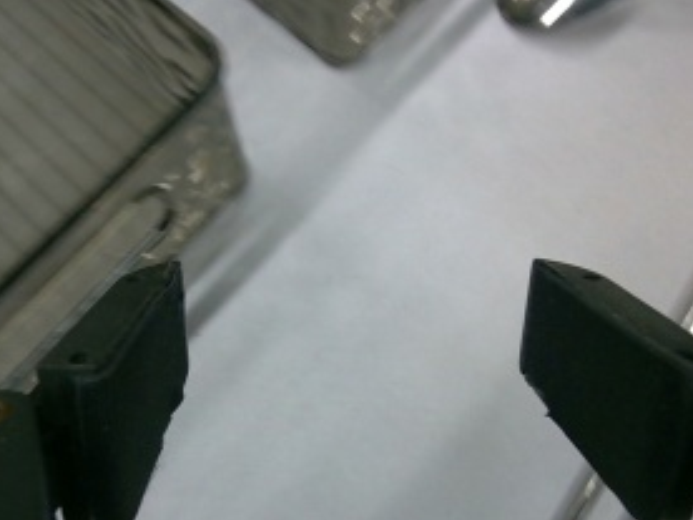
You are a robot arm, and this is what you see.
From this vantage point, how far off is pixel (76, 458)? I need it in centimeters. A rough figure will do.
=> approx. 7 cm
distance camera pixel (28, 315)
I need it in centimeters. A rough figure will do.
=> approx. 13 cm
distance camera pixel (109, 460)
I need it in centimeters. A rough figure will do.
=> approx. 7 cm
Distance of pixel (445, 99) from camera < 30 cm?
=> yes
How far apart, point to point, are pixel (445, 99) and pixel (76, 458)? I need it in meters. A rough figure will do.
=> approx. 0.19 m
